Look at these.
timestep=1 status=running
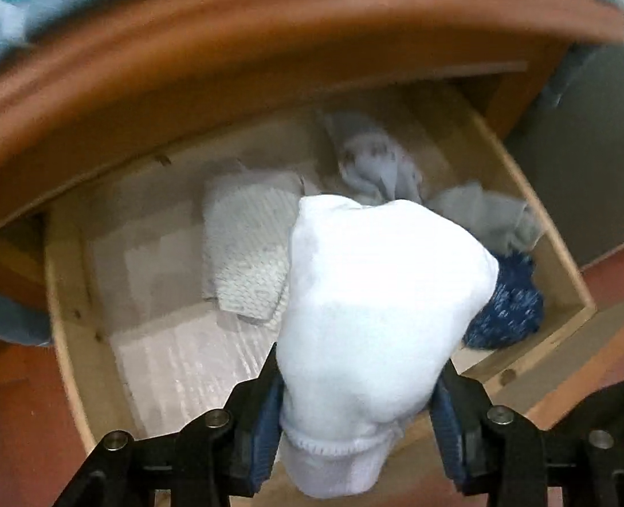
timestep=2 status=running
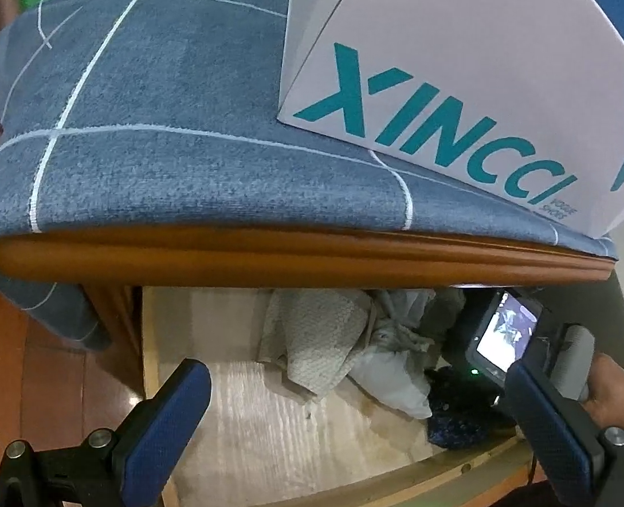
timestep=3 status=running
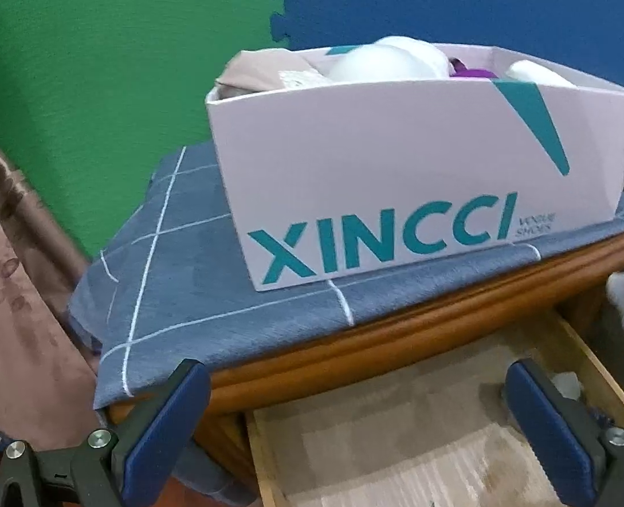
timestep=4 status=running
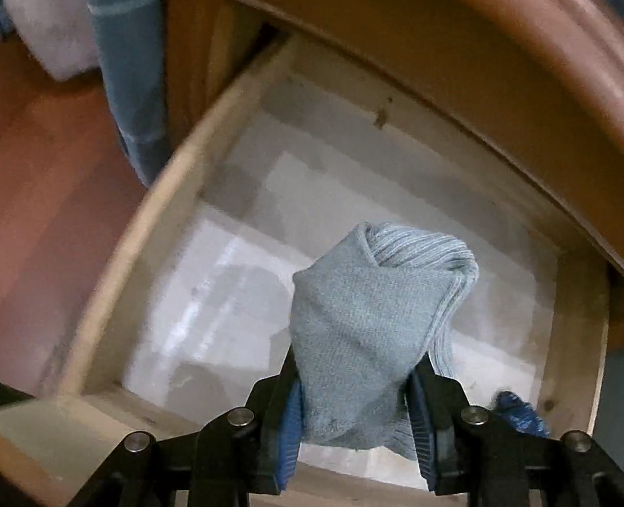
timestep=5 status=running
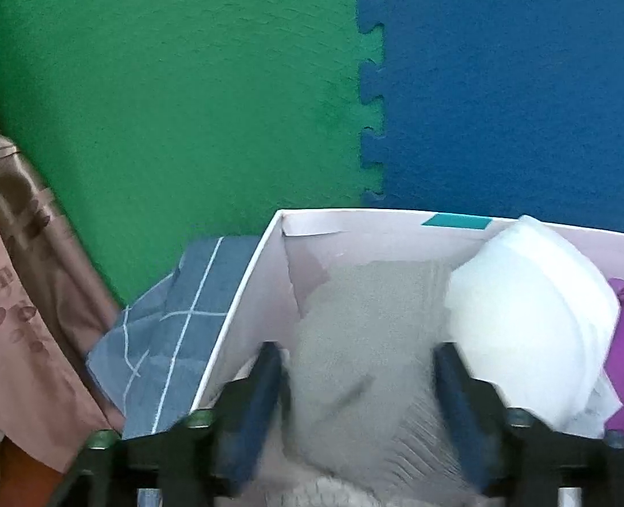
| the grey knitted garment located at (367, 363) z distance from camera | 10 centimeters. |
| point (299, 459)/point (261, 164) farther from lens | Point (261, 164). |
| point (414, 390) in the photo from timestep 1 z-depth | 9 centimeters. |
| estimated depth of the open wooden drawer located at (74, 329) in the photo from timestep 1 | 19 centimeters. |
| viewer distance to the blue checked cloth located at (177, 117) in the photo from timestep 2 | 12 centimeters. |
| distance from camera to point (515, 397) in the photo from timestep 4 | 26 centimeters. |
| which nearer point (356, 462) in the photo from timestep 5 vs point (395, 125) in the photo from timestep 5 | Point (356, 462) in the photo from timestep 5. |
